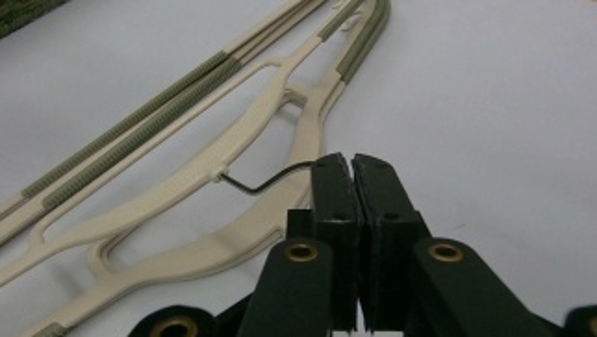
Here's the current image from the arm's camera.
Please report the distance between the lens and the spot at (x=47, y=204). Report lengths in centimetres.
23

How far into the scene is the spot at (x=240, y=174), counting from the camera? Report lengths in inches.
9

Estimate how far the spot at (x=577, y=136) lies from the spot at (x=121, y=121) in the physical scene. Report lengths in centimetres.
28

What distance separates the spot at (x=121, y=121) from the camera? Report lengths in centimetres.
27

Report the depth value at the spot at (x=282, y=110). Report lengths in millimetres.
256

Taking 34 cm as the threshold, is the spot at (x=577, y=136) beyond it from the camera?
no

